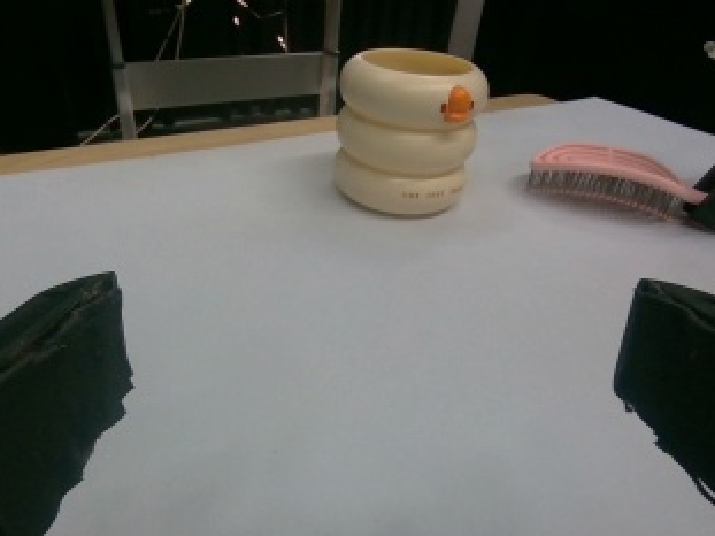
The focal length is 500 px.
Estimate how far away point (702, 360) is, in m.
0.071
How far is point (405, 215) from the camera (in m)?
0.360
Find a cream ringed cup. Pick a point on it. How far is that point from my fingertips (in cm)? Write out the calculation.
Where the fingertips would meet: at (368, 285), depth ≈ 11.2 cm
Cream ringed cup: at (412, 129), depth ≈ 32.7 cm
Forward = object depth − fingertip depth = 32.7 − 11.2 = 21.5 cm
Right of the fingertips ≈ 4.8 cm
Down from the fingertips ≈ -9.8 cm
Distance = √(forward² + right² + down²) = √(21.5² + 4.8² + (-9.8)²) = 24.1 cm
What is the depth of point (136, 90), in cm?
164.2
